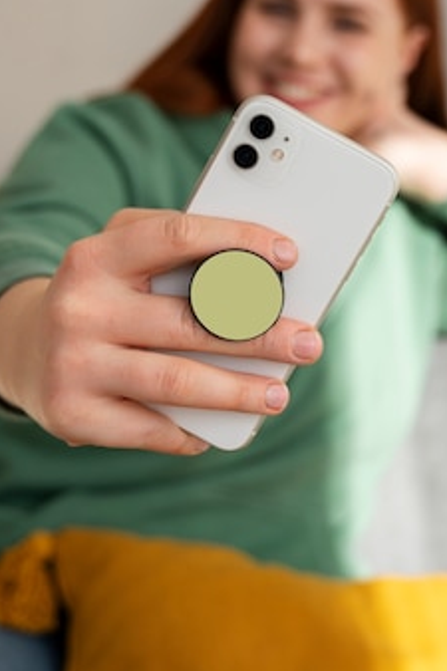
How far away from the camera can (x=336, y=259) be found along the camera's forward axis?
1.34 ft

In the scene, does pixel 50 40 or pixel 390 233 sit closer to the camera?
pixel 390 233

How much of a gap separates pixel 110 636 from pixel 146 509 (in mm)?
154

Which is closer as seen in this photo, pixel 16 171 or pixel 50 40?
pixel 16 171

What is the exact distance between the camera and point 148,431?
0.42 m

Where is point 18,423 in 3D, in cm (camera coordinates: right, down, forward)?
(-17, 7, 82)

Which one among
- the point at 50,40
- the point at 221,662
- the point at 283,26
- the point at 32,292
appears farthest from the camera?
the point at 50,40

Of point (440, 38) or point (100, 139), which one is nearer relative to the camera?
point (100, 139)

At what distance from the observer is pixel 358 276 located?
88 centimetres

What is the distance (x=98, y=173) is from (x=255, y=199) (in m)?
0.37

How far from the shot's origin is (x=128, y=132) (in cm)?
83

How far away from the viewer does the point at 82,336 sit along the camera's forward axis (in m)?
0.40

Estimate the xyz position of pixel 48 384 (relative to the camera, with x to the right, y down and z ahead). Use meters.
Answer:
(-0.07, 0.02, 0.41)

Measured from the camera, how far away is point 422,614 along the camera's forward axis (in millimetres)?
672

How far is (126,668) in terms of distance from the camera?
0.66 m

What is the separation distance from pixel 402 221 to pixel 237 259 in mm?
610

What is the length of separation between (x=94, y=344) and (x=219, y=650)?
32 centimetres

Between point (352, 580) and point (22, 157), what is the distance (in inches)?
17.1

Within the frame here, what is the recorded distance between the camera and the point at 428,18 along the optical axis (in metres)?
0.99

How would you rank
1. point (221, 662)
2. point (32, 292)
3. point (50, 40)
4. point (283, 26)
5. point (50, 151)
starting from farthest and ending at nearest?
point (50, 40) → point (283, 26) → point (50, 151) → point (221, 662) → point (32, 292)

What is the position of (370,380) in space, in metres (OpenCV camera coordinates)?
(0.14, 0.04, 0.88)

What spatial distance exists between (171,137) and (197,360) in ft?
1.62

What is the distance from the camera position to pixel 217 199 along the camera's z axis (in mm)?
408
